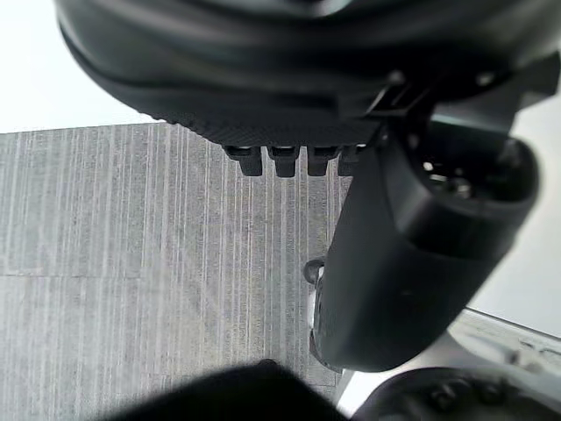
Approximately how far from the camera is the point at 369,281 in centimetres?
6.2

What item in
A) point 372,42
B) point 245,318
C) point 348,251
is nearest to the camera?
point 372,42

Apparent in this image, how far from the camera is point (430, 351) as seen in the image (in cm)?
8.2

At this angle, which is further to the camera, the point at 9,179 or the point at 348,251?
the point at 9,179

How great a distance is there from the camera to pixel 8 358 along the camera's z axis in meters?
0.682

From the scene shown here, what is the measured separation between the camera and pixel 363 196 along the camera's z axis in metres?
0.061

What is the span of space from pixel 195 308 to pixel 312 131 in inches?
26.61

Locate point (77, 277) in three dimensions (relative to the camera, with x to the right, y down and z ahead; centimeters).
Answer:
(-56.2, 13.9, 68.3)

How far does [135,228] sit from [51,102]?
1.421 feet

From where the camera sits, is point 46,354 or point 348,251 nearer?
point 348,251

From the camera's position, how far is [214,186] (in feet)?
2.214

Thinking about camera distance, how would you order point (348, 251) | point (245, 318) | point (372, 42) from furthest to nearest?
1. point (245, 318)
2. point (348, 251)
3. point (372, 42)

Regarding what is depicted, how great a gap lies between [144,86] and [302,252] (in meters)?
0.596

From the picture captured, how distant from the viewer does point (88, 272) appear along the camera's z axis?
0.682 metres

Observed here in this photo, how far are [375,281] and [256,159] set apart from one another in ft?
0.272

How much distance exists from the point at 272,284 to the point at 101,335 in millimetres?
457

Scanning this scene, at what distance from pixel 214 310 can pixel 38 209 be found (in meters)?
0.566

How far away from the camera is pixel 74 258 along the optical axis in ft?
2.257

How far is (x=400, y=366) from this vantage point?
8.0cm

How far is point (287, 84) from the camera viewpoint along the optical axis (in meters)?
0.050

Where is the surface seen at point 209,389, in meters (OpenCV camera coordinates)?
(-0.019, 0.038, 0.060)

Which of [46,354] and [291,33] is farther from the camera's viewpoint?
[46,354]

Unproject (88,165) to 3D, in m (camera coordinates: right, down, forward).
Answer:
(-0.554, -0.159, 0.708)
